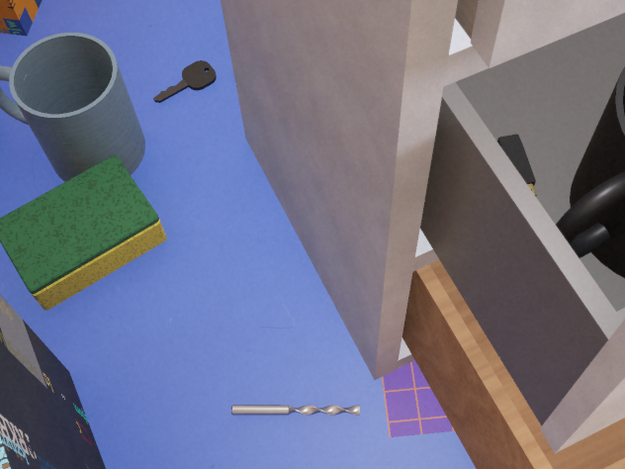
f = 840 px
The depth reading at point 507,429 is 41.3 cm.
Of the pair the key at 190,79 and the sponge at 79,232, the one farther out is the key.
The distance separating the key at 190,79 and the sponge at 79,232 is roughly 16.8 cm.
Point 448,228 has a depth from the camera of 37.5 cm.
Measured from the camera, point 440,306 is 44.1 cm away.
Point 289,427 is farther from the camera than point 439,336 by 7.5 cm.
